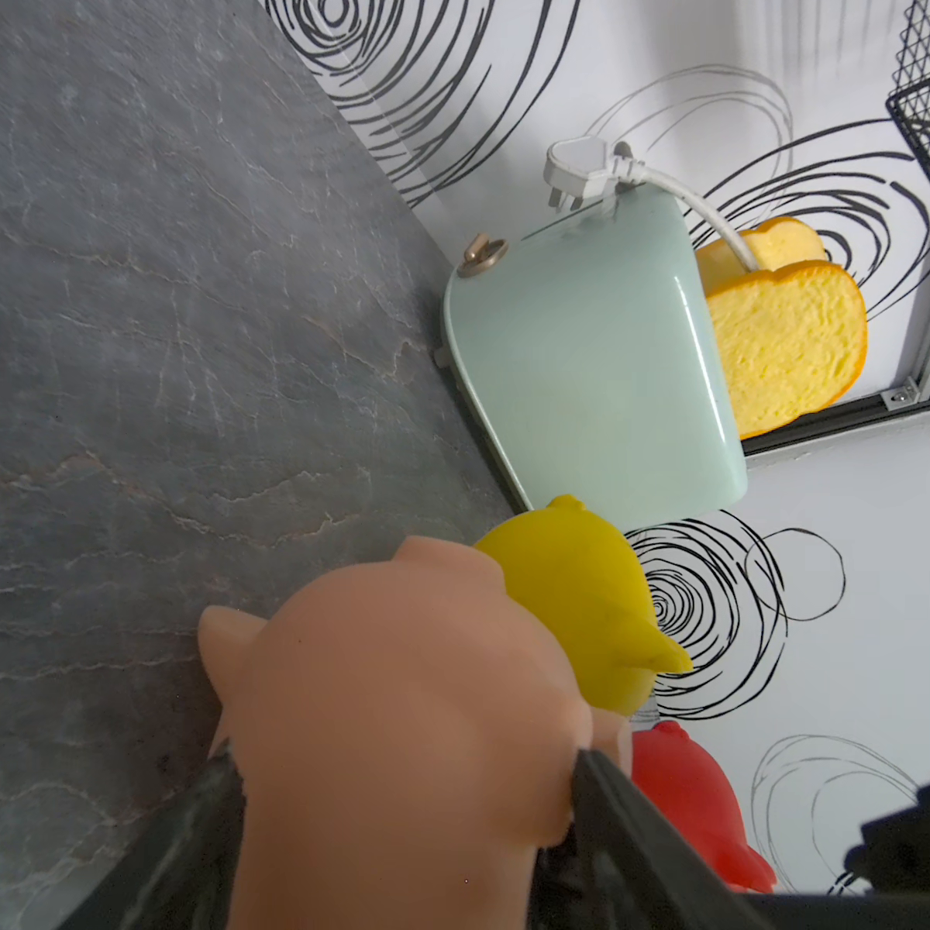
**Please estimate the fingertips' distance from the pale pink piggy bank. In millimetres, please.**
7

